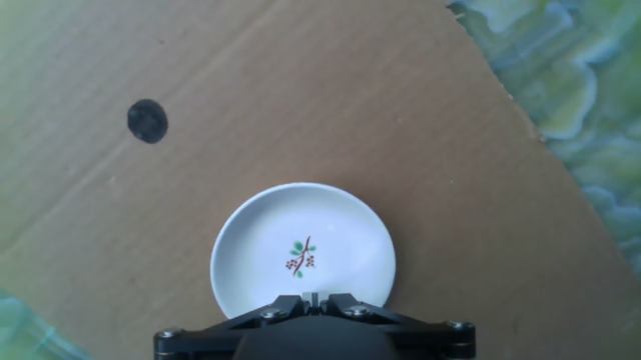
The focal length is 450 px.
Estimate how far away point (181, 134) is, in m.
0.241
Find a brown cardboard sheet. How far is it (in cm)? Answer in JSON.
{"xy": [337, 93], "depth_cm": 24.1}
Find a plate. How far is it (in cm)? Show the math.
Pixel: (303, 241)
Edges: (213, 254), (390, 240)
Size in the image = √((390 − 213)² + (254 − 240)²) = 178 px
Real size ≈ 9.2 cm
Distance from the camera = focal length × real size ÷ size in the image = 450 × 9.2 ÷ 178 = 23.3 cm
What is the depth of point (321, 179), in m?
0.255
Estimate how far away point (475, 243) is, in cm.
27.6
